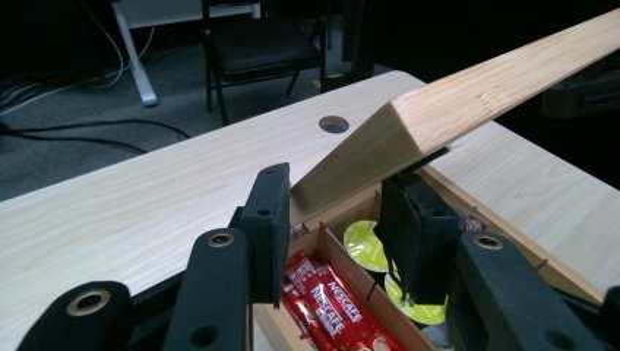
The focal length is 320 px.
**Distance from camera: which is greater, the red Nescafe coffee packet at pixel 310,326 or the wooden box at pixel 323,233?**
The wooden box

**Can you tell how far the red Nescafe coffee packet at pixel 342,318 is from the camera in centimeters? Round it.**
24 cm

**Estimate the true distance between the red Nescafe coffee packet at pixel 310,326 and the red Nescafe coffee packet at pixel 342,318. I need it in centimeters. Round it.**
3 cm

